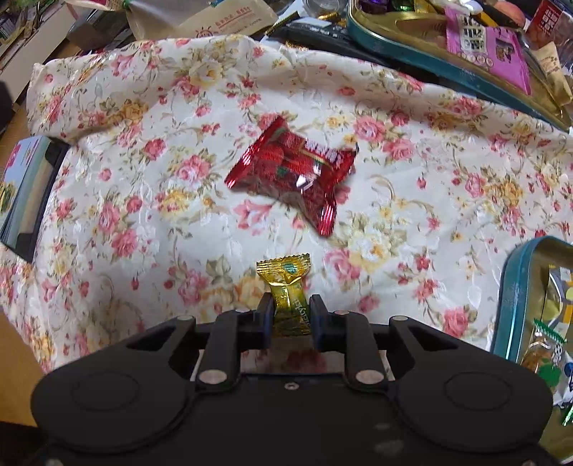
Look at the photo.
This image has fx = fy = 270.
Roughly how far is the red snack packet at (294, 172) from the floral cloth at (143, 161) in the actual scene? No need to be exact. 152 millimeters
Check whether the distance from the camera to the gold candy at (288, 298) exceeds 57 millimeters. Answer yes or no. Yes
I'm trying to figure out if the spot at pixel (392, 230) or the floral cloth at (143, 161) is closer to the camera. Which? The spot at pixel (392, 230)
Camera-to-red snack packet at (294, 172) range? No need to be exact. 164 millimeters
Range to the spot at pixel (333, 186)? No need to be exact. 166 millimeters
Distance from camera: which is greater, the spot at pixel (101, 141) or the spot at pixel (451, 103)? The spot at pixel (101, 141)
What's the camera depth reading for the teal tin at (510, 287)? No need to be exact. 150 millimeters
